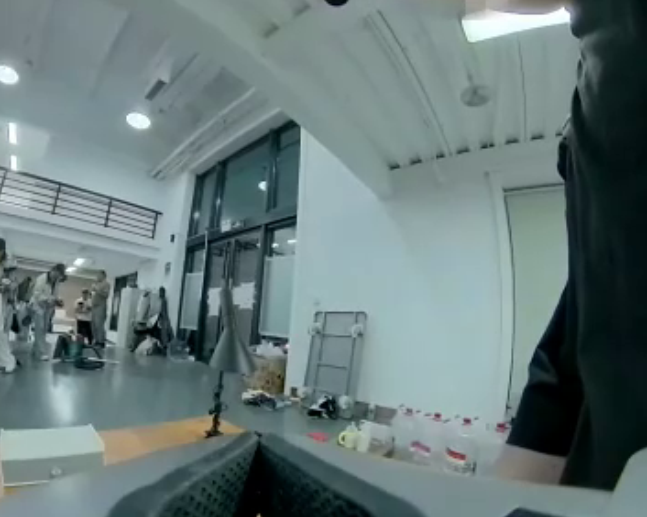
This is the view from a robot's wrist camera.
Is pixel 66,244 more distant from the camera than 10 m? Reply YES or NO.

NO.

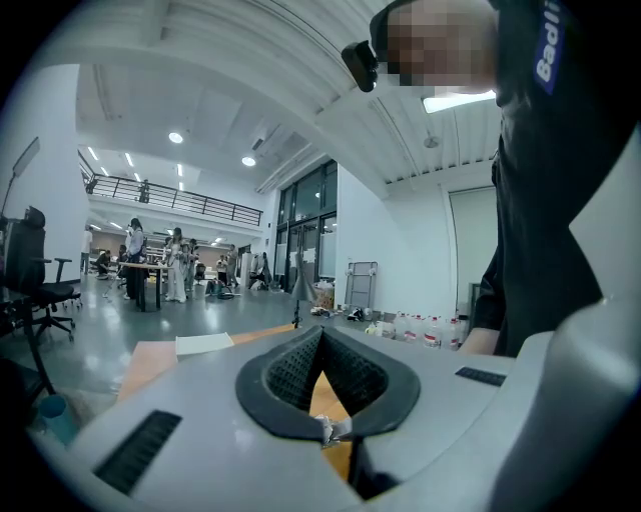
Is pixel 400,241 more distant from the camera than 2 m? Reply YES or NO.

YES.

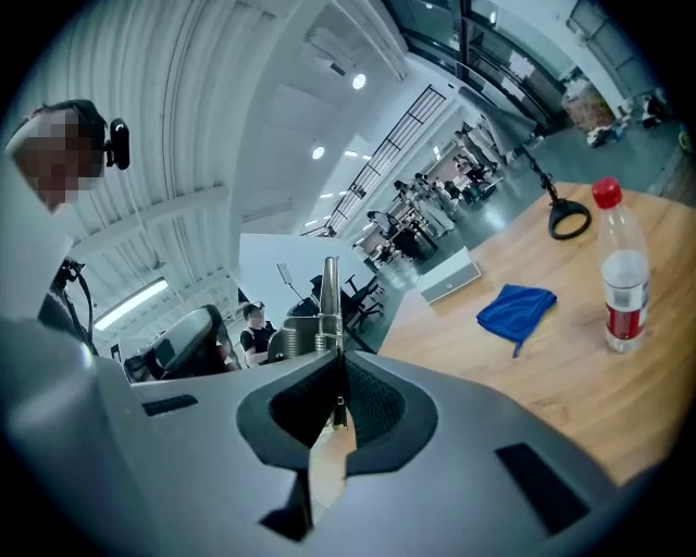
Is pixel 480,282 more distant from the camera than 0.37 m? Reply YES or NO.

YES.

